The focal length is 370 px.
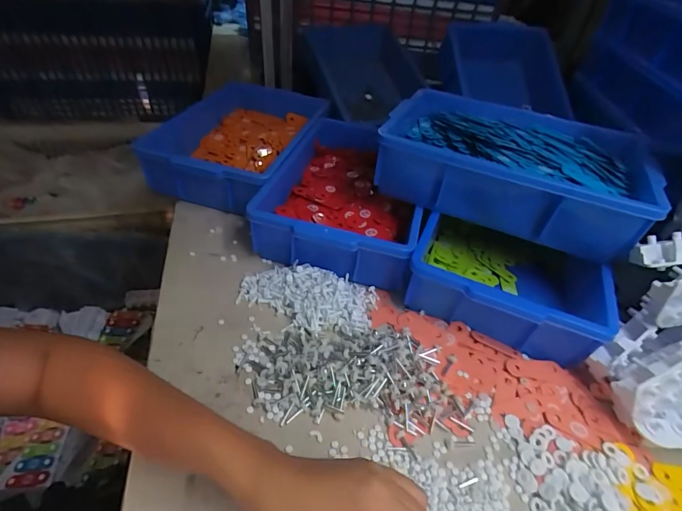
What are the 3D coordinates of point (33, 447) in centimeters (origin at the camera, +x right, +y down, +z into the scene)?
(-65.0, 40.7, 78.5)

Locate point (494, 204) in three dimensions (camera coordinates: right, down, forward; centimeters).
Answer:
(21.0, -6.9, 50.6)

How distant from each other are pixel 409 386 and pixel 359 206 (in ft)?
0.998

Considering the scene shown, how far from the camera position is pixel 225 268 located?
55.6 cm

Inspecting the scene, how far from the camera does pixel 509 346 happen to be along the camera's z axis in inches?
19.27

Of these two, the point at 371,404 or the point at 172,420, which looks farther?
the point at 371,404

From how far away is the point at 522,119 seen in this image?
61.0 centimetres

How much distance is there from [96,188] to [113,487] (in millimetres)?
956

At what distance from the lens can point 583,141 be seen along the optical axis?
61.1 cm

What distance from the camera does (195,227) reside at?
61.1cm

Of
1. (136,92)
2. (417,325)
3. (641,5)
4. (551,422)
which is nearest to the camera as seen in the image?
(551,422)

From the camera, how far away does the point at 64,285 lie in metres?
1.035

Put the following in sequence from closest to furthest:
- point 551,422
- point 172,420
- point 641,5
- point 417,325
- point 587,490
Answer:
1. point 172,420
2. point 587,490
3. point 551,422
4. point 417,325
5. point 641,5

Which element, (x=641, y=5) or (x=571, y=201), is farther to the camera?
(x=641, y=5)

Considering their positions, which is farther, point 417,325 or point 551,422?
point 417,325

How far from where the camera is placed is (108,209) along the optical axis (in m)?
1.069

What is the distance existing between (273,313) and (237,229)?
189mm

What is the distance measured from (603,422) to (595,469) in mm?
67

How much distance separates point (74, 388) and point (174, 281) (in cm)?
21.1

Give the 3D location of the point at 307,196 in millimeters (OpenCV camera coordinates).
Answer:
(-56, -100, 625)

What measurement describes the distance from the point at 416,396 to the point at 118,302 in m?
0.995

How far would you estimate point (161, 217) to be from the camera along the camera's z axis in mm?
1080

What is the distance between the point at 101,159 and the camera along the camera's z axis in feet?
4.435
